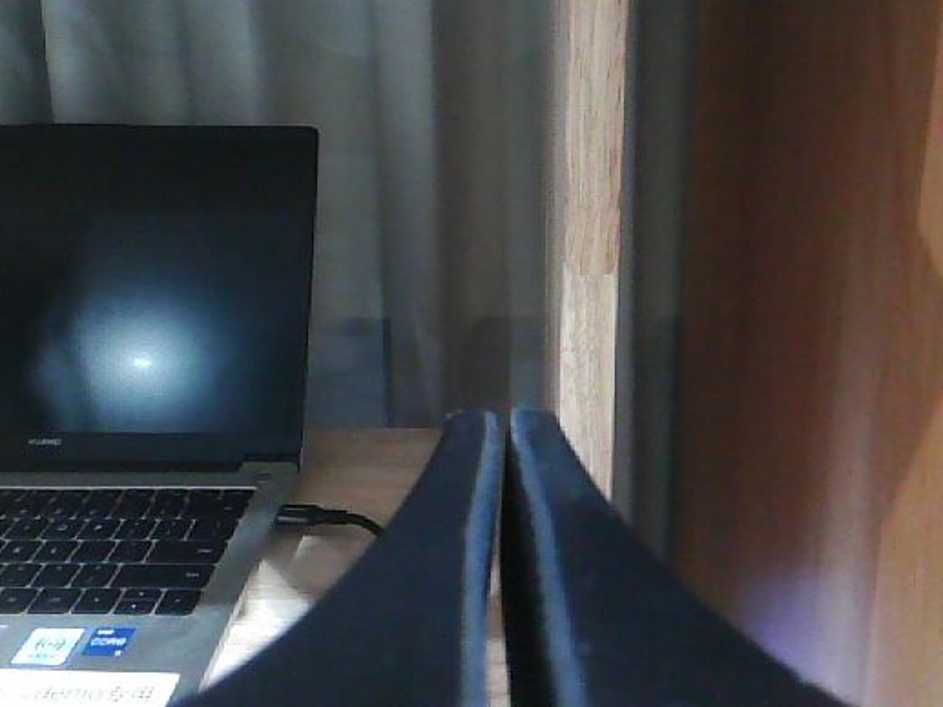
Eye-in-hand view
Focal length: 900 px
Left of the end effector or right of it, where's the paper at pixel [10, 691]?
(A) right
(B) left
B
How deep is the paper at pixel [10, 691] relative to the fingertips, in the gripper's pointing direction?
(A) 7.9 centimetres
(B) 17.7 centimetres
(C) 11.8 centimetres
B
